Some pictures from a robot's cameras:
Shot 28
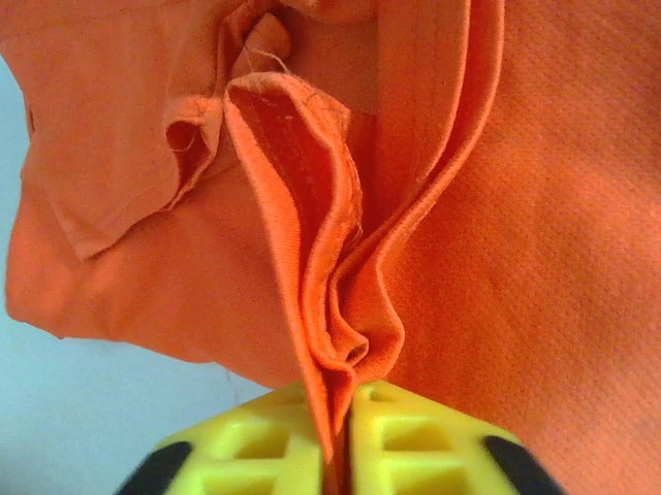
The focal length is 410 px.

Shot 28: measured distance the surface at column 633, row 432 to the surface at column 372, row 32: 0.141 m
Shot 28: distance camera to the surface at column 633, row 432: 0.105 m
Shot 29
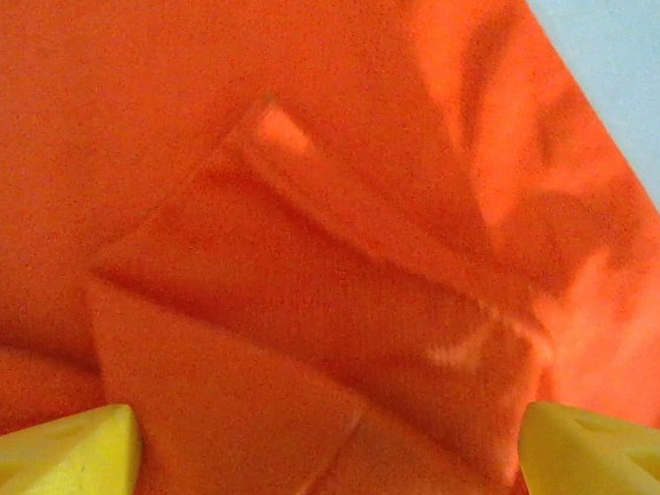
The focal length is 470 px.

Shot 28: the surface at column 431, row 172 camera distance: 0.115 m
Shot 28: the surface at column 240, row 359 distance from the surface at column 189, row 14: 0.141 m
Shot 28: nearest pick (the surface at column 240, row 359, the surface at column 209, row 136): The surface at column 209, row 136
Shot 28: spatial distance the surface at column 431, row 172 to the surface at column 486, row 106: 0.022 m
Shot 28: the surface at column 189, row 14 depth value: 0.153 m
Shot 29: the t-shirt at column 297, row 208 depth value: 0.113 m
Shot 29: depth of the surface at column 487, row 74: 0.121 m
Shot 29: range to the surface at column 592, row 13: 0.129 m
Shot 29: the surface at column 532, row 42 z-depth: 0.124 m
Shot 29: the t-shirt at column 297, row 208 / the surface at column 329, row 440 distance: 0.053 m
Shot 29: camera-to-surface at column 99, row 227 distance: 0.107 m
